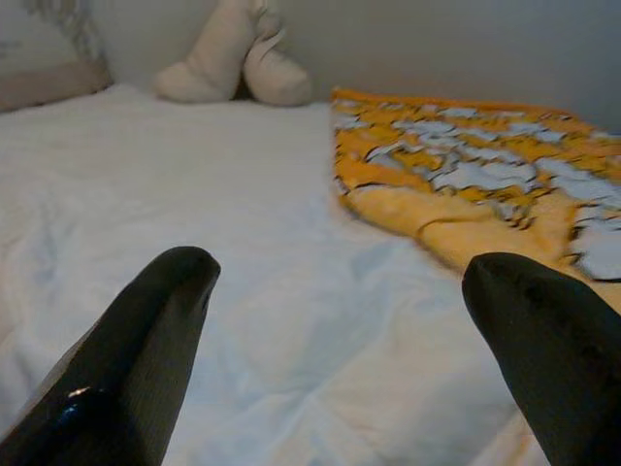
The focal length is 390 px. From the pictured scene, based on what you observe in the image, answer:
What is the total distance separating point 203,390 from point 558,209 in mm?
443

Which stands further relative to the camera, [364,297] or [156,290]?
[364,297]

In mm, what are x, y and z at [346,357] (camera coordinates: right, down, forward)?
(29, 97, 300)

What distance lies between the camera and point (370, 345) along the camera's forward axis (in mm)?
313

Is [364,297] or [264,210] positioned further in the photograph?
[264,210]

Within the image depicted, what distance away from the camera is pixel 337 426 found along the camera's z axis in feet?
0.862

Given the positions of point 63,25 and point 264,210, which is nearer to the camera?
point 264,210

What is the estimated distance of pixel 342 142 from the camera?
0.808m

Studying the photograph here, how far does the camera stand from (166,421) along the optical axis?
0.073m

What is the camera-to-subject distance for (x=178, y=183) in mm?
602

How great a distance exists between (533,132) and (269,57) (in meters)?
0.749

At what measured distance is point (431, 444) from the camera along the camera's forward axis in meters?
0.258

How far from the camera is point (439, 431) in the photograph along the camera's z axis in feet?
0.861

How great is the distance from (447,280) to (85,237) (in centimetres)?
38.9

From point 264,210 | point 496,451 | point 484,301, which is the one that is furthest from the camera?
point 264,210

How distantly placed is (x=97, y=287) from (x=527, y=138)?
0.948 m

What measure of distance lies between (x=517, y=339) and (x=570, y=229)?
402 mm

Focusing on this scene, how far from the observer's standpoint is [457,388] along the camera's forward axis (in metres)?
0.282

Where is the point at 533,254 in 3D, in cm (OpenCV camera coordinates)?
(22.0, 2.4, 38.5)

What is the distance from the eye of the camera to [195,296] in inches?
3.46

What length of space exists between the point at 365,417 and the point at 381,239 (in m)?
0.229

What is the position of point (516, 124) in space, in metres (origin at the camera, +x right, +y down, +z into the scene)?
(0.560, -0.285, 1.058)

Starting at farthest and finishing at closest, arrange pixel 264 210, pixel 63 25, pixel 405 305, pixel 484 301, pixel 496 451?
pixel 63 25 > pixel 264 210 > pixel 405 305 > pixel 496 451 > pixel 484 301
